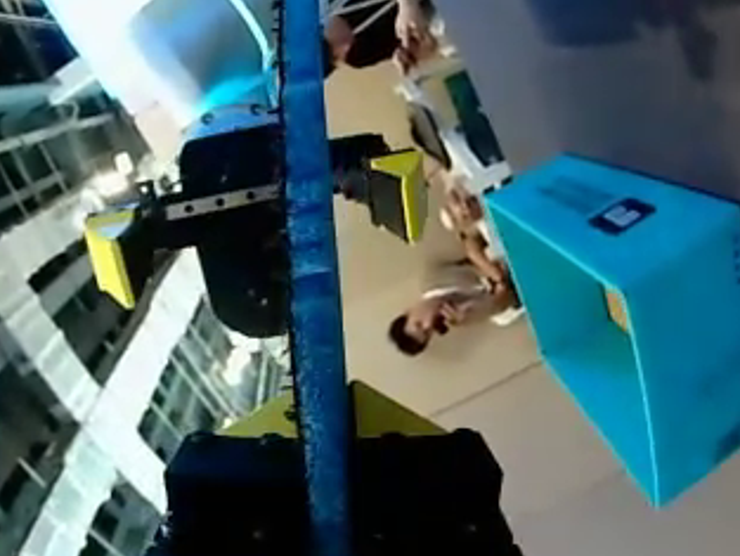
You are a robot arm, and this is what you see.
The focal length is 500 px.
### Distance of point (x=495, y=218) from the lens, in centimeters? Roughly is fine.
about 68 centimeters

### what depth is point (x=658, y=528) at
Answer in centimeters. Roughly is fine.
about 134 centimeters

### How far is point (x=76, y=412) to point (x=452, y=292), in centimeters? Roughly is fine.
about 361 centimeters

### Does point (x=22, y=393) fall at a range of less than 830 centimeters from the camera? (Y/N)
Y

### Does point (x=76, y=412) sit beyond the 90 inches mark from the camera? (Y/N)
Y

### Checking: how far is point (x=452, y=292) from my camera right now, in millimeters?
about 2435 millimeters

